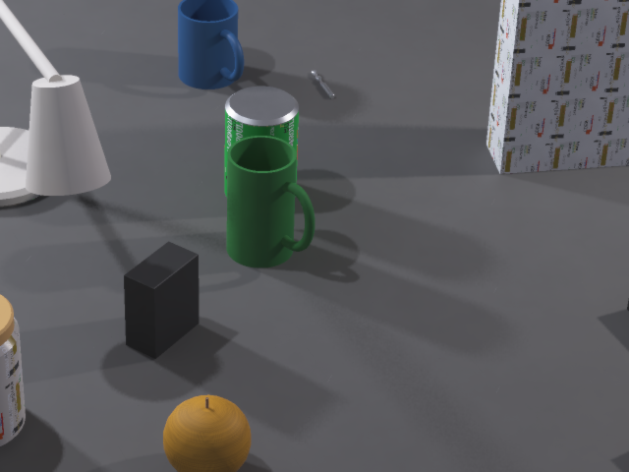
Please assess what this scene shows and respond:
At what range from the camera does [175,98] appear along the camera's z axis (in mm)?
2062

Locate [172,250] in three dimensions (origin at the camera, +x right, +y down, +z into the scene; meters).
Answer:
(-0.130, 0.013, 1.687)

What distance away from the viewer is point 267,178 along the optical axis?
5.731 ft

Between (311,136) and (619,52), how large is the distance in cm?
34.5

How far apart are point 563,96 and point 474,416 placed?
0.428m

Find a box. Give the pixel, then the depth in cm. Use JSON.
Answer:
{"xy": [161, 299], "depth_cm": 165.7}

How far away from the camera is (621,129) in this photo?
1951mm

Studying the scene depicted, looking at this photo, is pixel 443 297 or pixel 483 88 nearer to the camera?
pixel 443 297

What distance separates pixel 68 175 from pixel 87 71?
0.561 metres

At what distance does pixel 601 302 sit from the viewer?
1.780 metres

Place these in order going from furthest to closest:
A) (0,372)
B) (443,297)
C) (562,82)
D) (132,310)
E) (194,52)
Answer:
(194,52) → (562,82) → (443,297) → (132,310) → (0,372)

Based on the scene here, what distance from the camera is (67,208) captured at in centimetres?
187.9

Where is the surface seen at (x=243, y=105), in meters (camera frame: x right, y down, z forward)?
(-0.071, -0.130, 1.843)

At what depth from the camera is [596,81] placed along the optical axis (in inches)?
75.21

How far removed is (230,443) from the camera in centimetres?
151.9

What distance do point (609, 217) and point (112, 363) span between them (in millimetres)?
551

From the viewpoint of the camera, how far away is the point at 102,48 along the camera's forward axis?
7.048 feet

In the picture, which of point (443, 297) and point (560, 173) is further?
point (560, 173)
